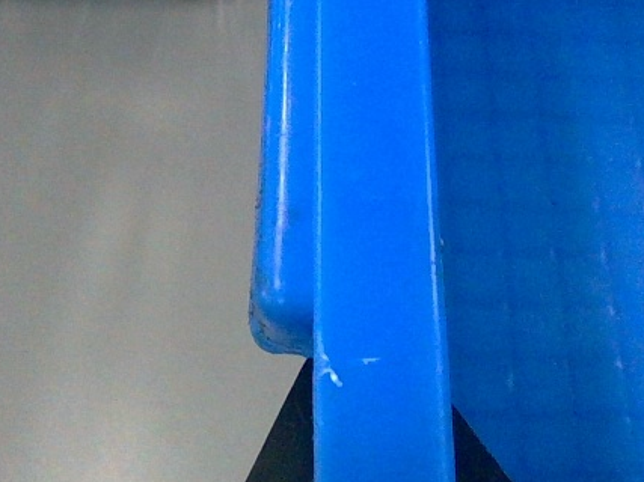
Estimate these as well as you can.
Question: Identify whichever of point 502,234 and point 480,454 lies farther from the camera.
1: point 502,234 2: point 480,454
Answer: 1

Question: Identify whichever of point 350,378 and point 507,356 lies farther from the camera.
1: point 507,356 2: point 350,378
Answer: 1

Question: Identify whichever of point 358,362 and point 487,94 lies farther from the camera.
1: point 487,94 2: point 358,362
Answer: 1

